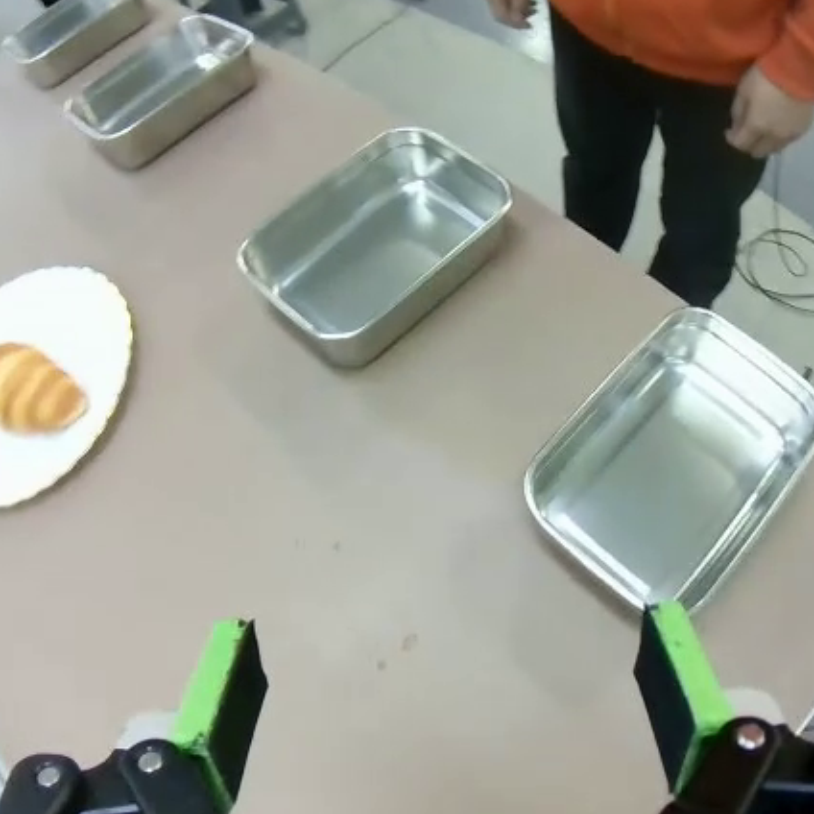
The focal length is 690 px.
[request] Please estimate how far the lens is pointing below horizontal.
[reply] 64 deg.
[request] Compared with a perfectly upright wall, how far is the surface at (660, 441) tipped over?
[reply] 90 deg.
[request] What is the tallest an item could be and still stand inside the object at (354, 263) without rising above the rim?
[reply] 5 centimetres.
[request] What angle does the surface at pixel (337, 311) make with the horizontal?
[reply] 1 deg.
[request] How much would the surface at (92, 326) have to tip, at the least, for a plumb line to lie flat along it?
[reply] 80 deg.
